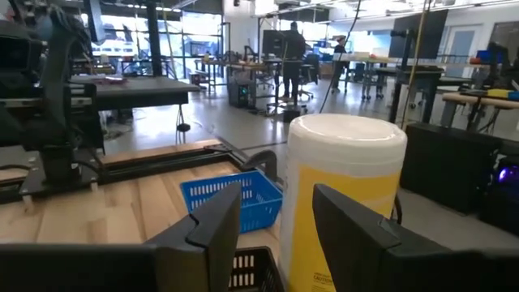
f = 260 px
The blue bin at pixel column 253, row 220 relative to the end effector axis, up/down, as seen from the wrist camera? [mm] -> down: 204 mm
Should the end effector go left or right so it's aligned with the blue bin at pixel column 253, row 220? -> left
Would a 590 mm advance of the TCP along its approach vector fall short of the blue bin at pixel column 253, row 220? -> no
